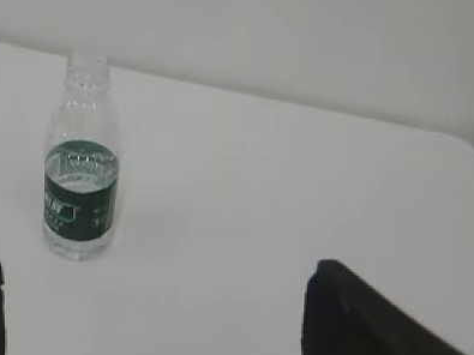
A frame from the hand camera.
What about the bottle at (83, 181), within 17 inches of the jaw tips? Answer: yes
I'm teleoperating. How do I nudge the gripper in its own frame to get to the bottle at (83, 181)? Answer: left by 1.8 inches; down by 4.8 inches; forward by 11.5 inches
